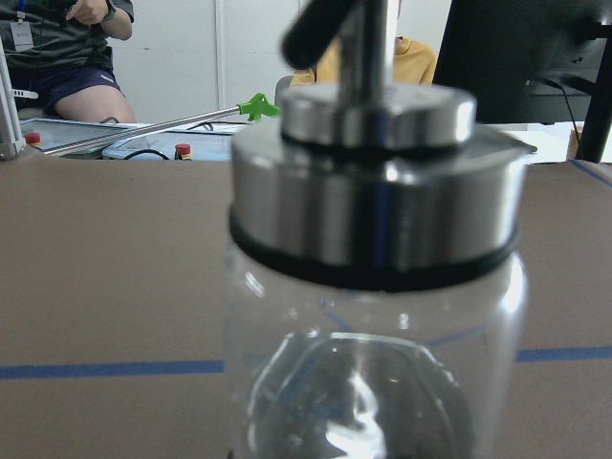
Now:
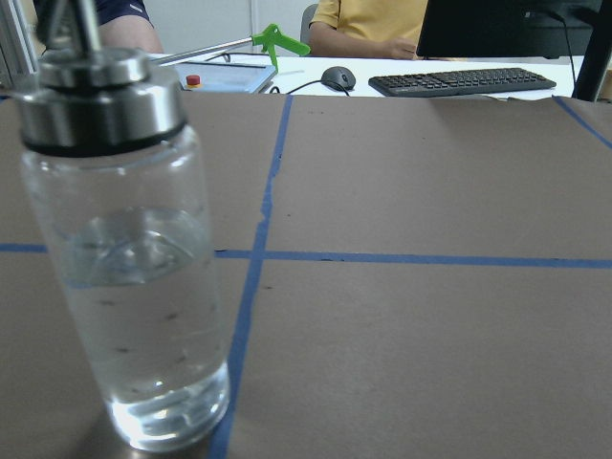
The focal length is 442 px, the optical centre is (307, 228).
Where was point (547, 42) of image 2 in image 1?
[547, 109]
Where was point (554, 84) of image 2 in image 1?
[535, 149]
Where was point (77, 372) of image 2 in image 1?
out of view
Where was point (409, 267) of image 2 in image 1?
[544, 368]
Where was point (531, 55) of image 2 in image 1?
[530, 122]
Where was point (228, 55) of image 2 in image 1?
[209, 125]
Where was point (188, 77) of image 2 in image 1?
[178, 147]
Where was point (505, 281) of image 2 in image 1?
out of view
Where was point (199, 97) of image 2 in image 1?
[208, 167]
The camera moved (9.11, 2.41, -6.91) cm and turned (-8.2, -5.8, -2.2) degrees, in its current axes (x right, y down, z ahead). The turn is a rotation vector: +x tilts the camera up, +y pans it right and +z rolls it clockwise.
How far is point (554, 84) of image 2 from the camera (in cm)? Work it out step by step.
Match in image 1: (535, 149)
Lens distortion: small
Corrected for the turn = (535, 149) rotated by (8.2, 5.8, 2.2) degrees = (610, 85)
Shift in x = 610 - 554 = 56 px
Pixels from centre = 610 - 307 = 303 px
Depth = (focal length * move right - pixels from centre * move ahead) / shift = (442 * 9.11 - 303 * (-6.91)) / 56 = (4026.62 - (-2093.73)) / 56 = 6120.35 / 56 = 109.3 cm
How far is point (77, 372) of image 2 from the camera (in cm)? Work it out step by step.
Match in image 1: out of view, so can't triangulate
Estimated depth ~ 24.5 cm
